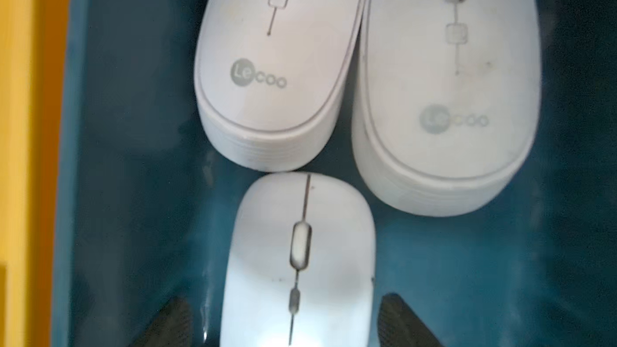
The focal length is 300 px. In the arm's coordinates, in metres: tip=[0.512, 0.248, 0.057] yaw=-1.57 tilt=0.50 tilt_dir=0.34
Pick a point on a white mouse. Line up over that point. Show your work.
White mouse: pixel (299, 286)
Spot straight below the gripper: (291, 293)
Offset right in the image ≈ 0.003 m
Offset up in the image ≈ 0.003 m
Image right, in the arm's axes = (cos(yaw), sin(yaw)) = (cos(-1.57), sin(-1.57)) = (0.001, -1.000)
Image up, in the arm's axes = (-sin(yaw), cos(yaw)) = (1.000, 0.001)
Move = offset right × image right + offset up × image up = 0.003 × (0.001, -1.000) + 0.003 × (1.000, 0.001) = (0.003, -0.003) m
Target = tip + move = (0.512, 0.248) + (0.003, -0.003) = (0.515, 0.245) m
Distance to move = √(0.003² + (-0.003)²) = 0.004 m
Lined up to begin with (within 0.02 m)? 0.004 < 0.02, so yes
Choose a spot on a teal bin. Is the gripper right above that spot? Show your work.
Teal bin: pixel (556, 286)
Spot straight below the gripper: (291, 293)
Offset right in the image ≈ 0.095 m
Offset up in the image ≈ 0.003 m
Image right, in the arm's axes = (cos(yaw), sin(yaw)) = (cos(-1.57), sin(-1.57)) = (0.001, -1.000)
Image up, in the arm's axes = (-sin(yaw), cos(yaw)) = (1.000, 0.001)
Move = offset right × image right + offset up × image up = 0.095 × (0.001, -1.000) + 0.003 × (1.000, 0.001) = (0.003, -0.095) m
Target = tip + move = (0.512, 0.248) + (0.003, -0.095) = (0.515, 0.153) m
Distance to move = √(0.003² + (-0.095)²) = 0.095 m
Lined up (within 0.02 m)? 0.095 ≥ 0.02, so no
